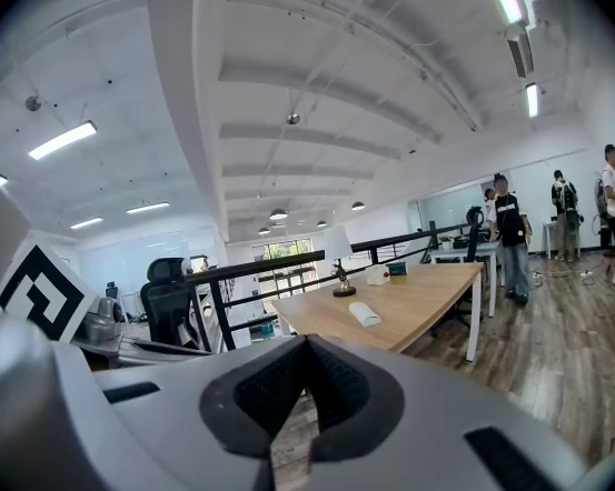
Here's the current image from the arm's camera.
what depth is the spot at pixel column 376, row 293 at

0.81 meters.

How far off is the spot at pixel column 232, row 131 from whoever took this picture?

3.07 meters.

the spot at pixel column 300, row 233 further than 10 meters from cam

No.

